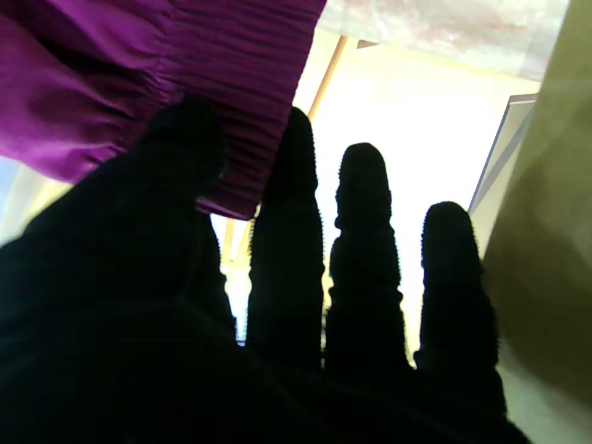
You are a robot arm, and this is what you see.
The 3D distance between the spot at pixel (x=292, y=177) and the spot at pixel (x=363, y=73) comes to 0.42 m.
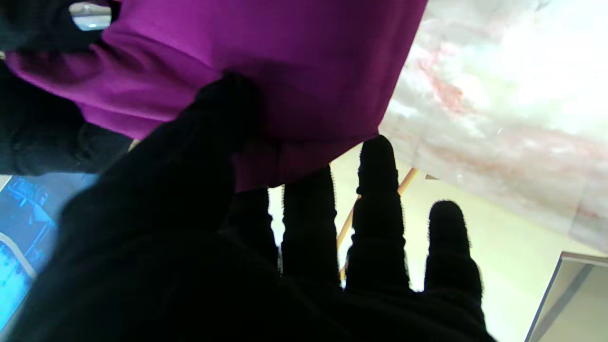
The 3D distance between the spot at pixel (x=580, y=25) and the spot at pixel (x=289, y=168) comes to 0.14 m.
